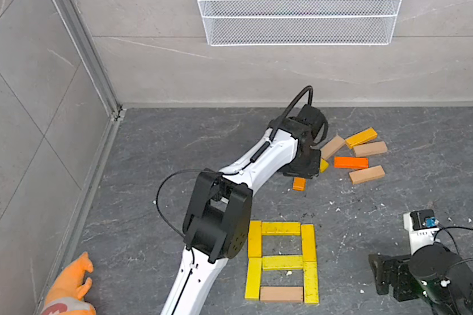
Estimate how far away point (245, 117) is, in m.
1.206
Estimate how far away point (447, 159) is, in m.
1.111
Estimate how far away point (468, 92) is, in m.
1.247
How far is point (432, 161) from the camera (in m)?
1.106
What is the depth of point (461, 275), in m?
0.544
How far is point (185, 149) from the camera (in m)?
1.131
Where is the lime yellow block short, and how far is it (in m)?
(308, 231), 0.960 m
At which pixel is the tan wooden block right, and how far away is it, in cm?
(267, 294), 86.9 cm
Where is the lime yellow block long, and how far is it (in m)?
(286, 262), 0.912 m
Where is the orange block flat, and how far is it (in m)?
(338, 162), 1.090 m
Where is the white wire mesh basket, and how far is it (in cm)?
(236, 13), 89.8 cm
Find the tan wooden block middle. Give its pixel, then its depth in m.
(372, 148), 1.122 m
